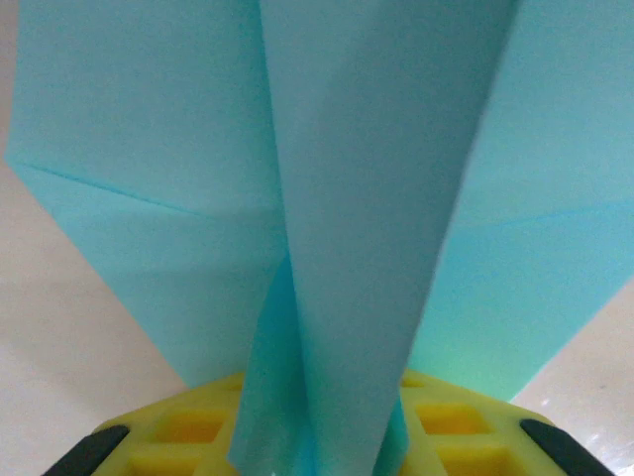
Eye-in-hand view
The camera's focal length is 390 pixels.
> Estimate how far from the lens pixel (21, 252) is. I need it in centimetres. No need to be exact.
8
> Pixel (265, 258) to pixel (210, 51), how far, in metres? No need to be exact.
0.04
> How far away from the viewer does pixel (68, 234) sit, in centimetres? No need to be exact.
8
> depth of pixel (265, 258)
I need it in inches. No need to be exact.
3
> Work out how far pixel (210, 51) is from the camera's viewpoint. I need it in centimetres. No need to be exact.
7
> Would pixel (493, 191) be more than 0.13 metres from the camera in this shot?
no
